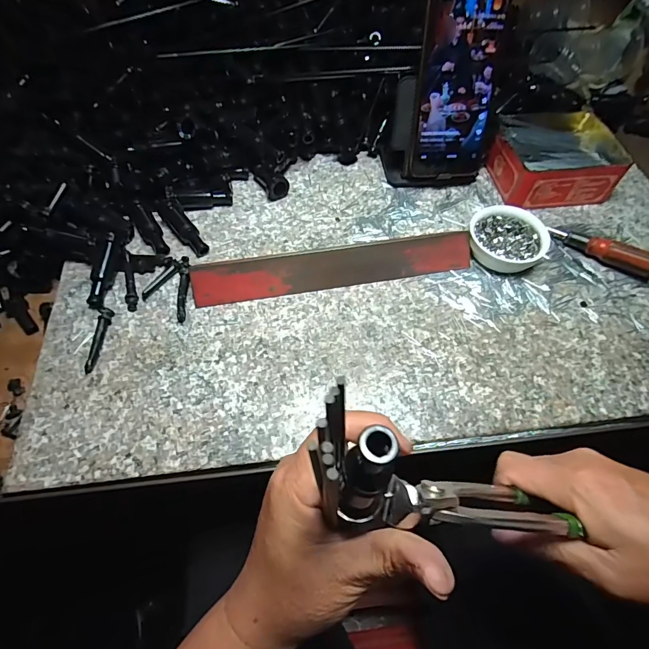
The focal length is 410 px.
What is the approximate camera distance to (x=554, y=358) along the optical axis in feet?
1.139

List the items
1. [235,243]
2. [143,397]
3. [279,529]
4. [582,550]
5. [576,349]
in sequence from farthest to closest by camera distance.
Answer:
[235,243] > [576,349] > [143,397] > [582,550] > [279,529]

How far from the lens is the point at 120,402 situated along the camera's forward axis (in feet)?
1.036

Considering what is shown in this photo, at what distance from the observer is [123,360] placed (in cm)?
33.5

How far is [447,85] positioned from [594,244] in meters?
0.212

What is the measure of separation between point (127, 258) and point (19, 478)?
0.193 m

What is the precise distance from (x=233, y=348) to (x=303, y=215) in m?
0.172

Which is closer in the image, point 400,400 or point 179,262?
point 400,400

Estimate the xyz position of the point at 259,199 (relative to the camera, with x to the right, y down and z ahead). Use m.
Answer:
(-0.071, -0.137, 0.445)

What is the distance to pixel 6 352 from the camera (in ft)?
1.209

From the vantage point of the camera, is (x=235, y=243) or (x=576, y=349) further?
(x=235, y=243)

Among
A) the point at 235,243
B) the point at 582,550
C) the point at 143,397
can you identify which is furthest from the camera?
the point at 235,243

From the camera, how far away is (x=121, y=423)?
30.7 cm

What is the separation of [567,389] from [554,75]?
480mm

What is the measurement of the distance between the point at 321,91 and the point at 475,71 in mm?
160

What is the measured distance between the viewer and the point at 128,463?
291 mm

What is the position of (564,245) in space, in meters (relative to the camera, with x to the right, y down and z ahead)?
(0.244, -0.081, 0.415)

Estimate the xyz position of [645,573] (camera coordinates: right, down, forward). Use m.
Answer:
(0.154, 0.120, 0.196)

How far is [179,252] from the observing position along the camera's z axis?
0.399m

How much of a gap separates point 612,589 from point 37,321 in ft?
1.530

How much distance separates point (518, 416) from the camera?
1.043 ft

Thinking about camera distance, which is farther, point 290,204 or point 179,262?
point 290,204

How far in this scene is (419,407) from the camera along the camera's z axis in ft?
1.046
